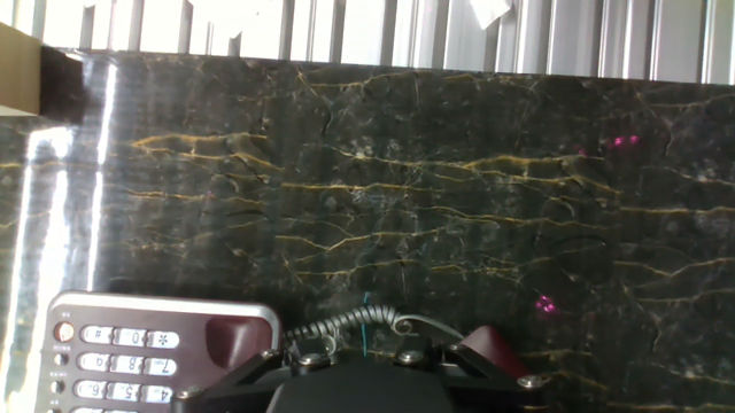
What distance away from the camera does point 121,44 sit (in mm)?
406

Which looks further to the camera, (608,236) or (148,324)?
(608,236)

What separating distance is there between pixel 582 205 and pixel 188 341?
0.30m

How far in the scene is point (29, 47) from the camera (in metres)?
0.39

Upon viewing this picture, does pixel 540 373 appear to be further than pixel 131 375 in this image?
Yes

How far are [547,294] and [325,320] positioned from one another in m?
0.17

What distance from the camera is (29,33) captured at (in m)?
0.41

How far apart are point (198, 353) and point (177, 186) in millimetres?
129

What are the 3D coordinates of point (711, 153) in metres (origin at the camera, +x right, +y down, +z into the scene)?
(0.252, -0.036, 0.386)

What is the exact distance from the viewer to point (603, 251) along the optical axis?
38.7cm

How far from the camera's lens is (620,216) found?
38.7 cm

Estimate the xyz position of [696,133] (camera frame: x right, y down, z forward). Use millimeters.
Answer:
(241, -50, 386)

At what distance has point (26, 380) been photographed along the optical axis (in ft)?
1.32

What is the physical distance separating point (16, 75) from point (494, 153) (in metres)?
0.36

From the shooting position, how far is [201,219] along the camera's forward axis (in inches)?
15.71

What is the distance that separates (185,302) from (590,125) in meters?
0.32

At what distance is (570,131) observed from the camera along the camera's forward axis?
0.39 m

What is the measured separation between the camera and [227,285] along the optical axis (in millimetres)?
397

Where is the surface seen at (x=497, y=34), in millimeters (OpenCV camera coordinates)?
(96, -127, 395)

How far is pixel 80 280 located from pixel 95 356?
0.245ft
